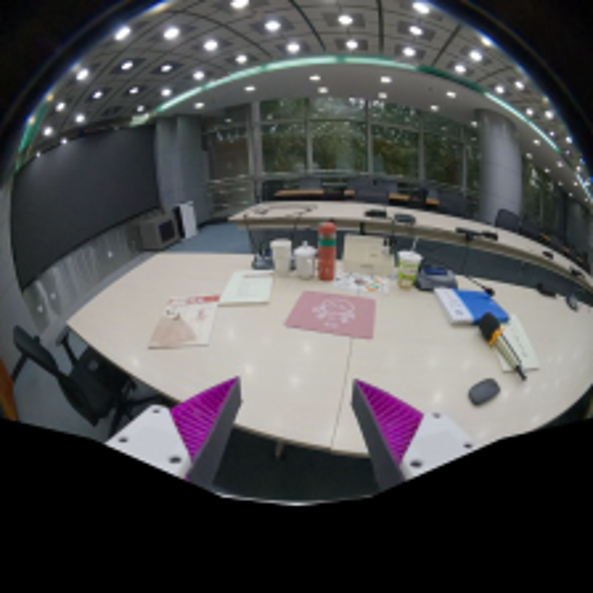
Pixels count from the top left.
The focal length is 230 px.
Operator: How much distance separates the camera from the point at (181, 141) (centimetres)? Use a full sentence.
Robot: From the viewpoint of this photo, the point at (181, 141) is 372.7 centimetres away.
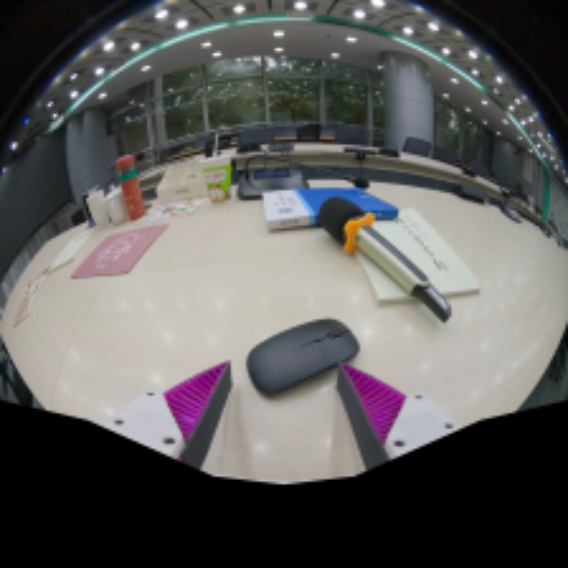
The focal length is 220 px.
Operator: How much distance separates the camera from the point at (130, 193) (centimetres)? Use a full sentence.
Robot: From the viewpoint of this photo, the point at (130, 193) is 52.9 centimetres away.
